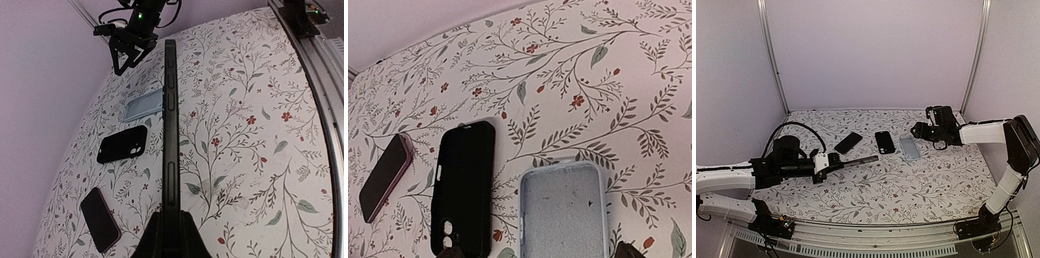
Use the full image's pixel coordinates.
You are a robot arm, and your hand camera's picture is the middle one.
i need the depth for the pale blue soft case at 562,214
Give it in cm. ~19.8 cm
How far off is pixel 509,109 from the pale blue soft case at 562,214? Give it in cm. ~13.2 cm
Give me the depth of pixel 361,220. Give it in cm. ~34.0 cm
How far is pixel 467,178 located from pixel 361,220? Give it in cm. ~25.5 cm
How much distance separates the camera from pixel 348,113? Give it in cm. ~55.2 cm
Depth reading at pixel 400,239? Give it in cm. ~27.8 cm
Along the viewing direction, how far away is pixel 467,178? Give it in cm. ~25.5 cm
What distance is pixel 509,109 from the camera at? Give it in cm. ~27.6 cm
